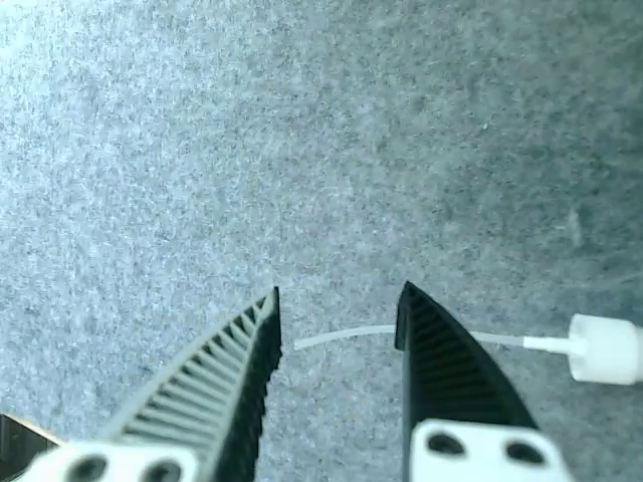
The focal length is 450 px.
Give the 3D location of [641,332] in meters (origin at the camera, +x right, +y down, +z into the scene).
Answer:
(0.117, 0.032, 0.166)

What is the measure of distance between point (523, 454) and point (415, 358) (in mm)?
30

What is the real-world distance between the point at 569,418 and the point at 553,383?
0.015 metres

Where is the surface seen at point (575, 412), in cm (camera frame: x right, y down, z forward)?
(10.3, 6.8, 18.5)

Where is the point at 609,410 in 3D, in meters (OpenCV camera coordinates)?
(0.114, 0.066, 0.180)

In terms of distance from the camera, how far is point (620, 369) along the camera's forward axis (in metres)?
0.164

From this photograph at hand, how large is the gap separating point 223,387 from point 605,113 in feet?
0.575

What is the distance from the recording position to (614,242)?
0.595 feet

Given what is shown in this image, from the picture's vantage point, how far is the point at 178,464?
0.073m

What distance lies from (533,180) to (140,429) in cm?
17.3

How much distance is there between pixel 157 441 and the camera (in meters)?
0.081

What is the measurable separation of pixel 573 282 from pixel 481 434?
0.452 feet

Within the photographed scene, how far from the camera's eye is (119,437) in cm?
8.1

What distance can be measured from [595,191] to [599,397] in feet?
0.269

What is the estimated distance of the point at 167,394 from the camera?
0.302 ft

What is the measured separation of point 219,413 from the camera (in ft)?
0.284

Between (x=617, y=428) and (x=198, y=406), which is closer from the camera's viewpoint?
(x=198, y=406)

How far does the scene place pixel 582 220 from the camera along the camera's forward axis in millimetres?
185

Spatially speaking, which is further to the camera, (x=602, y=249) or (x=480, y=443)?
(x=602, y=249)

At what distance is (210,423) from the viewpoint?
0.277 ft

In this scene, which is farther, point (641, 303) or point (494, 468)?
point (641, 303)
